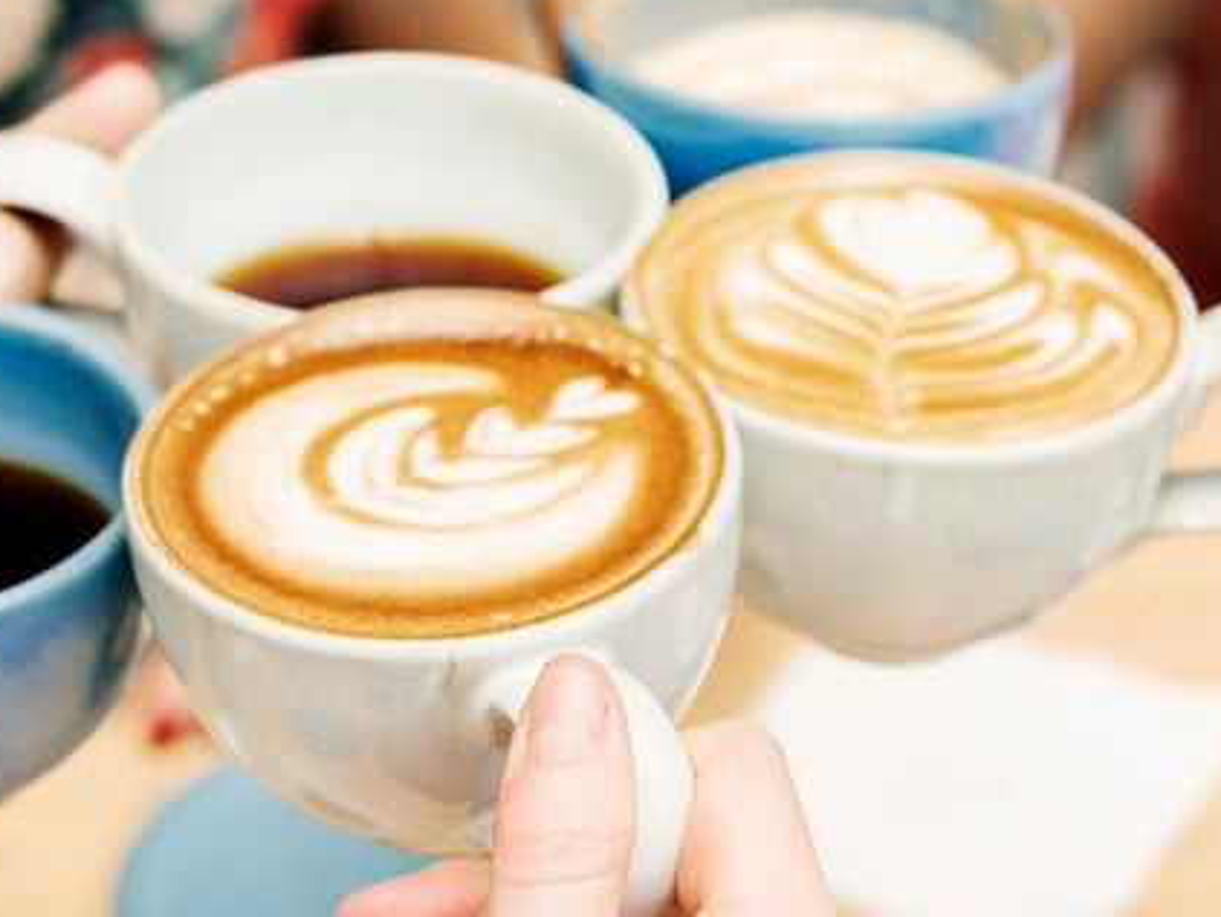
In the real scene, the light blue saucer at pixel (235, 909) and the white cup with latte art at pixel (950, 389) are separated by 211 millimeters, point to point.
Seen from the camera, the light blue saucer at pixel (235, 909) lies at a depth of 710 millimeters.
Between the white cup with latte art at pixel (950, 389) and the white paper napkin, the one that comes first in depth is the white cup with latte art.
